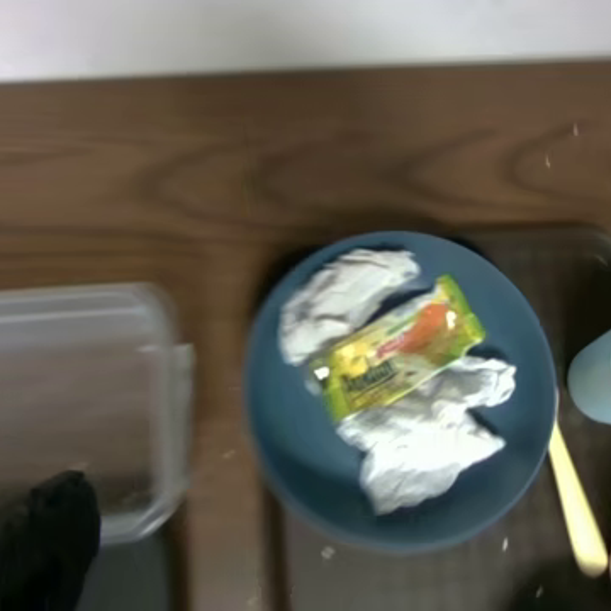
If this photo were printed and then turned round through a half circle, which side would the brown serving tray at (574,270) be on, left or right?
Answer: left
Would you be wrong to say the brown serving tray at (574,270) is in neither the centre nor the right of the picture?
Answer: yes
